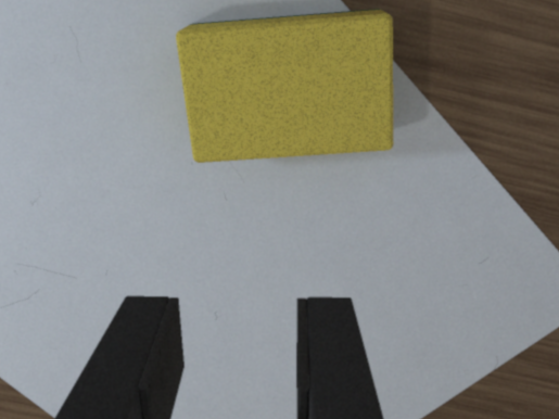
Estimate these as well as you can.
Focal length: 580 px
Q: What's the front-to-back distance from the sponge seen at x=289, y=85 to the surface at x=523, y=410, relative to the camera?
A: Approximately 0.123m.
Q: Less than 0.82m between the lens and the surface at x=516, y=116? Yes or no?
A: yes
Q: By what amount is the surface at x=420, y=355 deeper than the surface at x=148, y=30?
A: My estimate is 0.080m.
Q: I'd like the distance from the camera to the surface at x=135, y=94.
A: Close to 0.337m.
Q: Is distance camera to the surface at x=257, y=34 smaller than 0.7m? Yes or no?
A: yes
